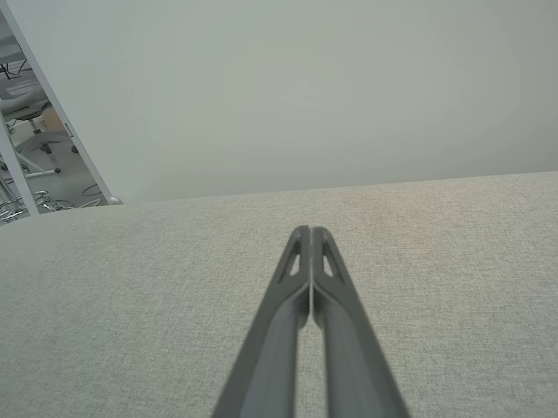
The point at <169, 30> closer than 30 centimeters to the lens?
no
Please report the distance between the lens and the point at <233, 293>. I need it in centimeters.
27.9 centimeters
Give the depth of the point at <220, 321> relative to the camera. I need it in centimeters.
25.4 centimeters
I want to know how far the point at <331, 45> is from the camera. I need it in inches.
20.1 inches
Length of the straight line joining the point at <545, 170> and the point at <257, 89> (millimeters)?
539 millimeters
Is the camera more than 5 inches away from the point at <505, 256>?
yes
